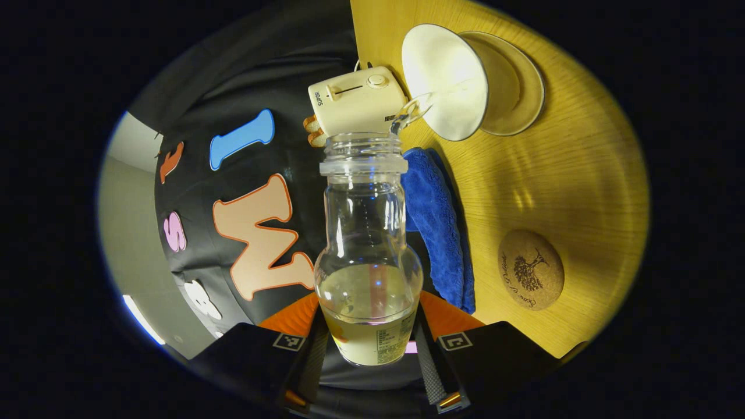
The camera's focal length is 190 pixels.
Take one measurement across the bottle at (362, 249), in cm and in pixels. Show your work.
Actual span: about 4.7 cm
Edges: (324, 249), (411, 249)
Span in pixels = 411 - 324 = 87 px
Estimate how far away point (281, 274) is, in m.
0.523
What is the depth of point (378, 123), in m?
0.353
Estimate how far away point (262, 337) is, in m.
0.061
